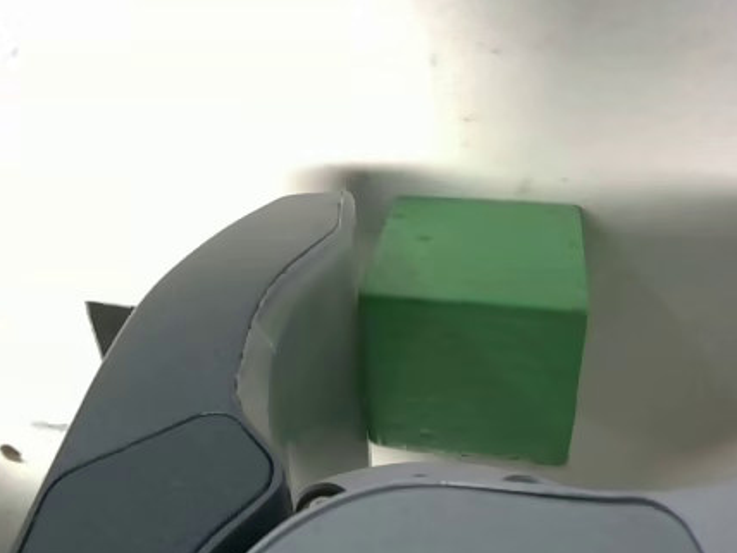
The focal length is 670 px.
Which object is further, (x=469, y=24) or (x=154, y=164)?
(x=154, y=164)

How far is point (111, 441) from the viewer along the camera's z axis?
73 millimetres

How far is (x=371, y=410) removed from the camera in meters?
0.133

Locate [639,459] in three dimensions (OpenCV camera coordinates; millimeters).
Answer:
(72, 48, 180)

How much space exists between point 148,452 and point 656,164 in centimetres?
11.3

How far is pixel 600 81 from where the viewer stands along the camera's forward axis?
5.16 inches

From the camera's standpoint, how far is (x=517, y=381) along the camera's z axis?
0.123 m

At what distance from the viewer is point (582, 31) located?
127 millimetres

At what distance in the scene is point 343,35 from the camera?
0.136 m

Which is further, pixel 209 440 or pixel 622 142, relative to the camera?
pixel 622 142

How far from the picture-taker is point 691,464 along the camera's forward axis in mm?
178

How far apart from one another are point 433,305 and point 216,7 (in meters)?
0.078

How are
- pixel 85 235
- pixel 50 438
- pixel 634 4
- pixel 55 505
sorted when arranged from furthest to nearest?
pixel 50 438 > pixel 85 235 > pixel 634 4 > pixel 55 505

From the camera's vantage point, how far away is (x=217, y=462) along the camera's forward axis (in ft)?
0.229

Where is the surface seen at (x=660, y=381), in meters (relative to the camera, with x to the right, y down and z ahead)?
(0.071, 0.025, 0.166)

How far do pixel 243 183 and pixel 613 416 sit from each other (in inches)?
4.34

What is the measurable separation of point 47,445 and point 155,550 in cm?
20.1

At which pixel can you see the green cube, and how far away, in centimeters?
(472, 328), 12.0 centimeters
